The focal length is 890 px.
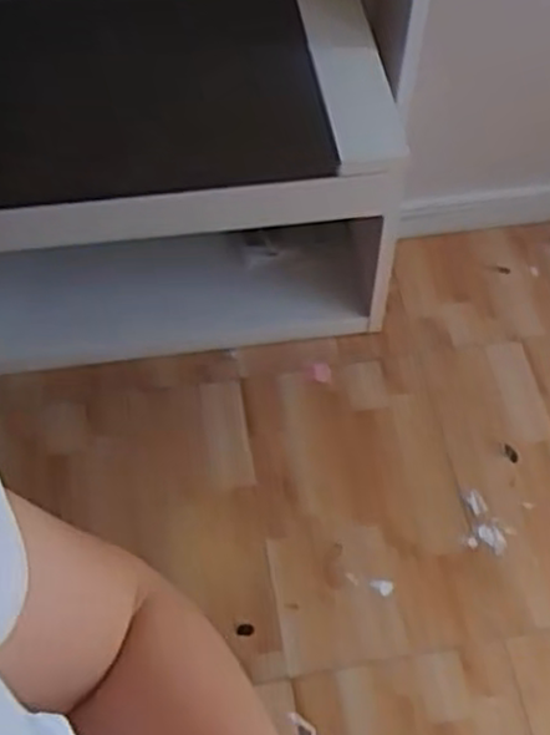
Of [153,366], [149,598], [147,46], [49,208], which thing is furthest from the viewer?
[153,366]

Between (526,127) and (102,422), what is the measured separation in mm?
1044

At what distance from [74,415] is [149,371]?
15.9cm

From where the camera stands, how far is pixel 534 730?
1.38m

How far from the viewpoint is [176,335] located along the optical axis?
178.7 centimetres

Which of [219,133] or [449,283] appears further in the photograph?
[449,283]

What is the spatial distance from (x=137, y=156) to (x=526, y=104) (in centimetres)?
82.4

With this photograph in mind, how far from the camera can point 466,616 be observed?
1.47 metres

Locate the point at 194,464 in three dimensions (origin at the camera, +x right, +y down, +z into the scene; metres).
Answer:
(-0.144, 0.174, 1.625)

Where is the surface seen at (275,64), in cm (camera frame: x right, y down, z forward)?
(0.1, -50.2, 147.6)

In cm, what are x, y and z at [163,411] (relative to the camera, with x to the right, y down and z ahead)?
(-20.6, 8.2, 167.6)

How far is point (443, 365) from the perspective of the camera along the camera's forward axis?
1.69 metres

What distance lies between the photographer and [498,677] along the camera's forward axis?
1.43 metres

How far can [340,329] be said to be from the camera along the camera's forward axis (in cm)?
173.1

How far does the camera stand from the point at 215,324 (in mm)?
1779

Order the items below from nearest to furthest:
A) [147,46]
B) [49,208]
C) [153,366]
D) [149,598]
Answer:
1. [149,598]
2. [49,208]
3. [147,46]
4. [153,366]

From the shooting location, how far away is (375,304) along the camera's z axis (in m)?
1.69

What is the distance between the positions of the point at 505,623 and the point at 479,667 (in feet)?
0.28

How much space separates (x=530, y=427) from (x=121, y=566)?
1.32m

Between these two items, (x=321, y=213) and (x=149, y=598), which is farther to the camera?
(x=321, y=213)

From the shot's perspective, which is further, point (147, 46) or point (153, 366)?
point (153, 366)

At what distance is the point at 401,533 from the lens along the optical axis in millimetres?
1527

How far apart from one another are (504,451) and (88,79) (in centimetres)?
97.8
